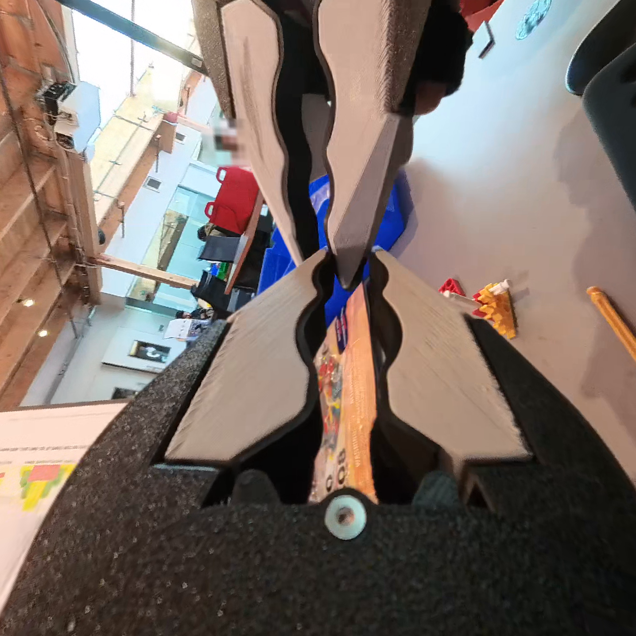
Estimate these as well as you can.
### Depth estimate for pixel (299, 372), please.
0.082 m

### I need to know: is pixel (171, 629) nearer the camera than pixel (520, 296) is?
Yes

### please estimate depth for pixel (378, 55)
0.094 m

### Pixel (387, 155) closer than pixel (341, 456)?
Yes

